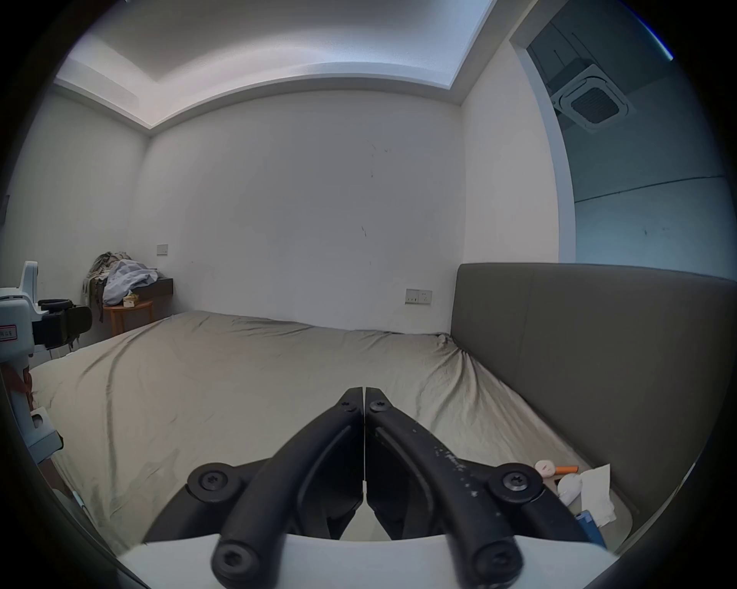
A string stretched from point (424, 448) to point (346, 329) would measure 139 centimetres.
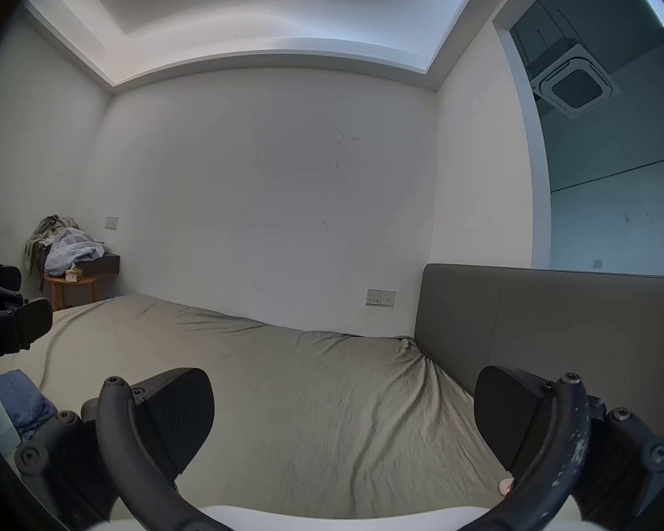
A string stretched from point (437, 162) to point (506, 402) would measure 164 centimetres.
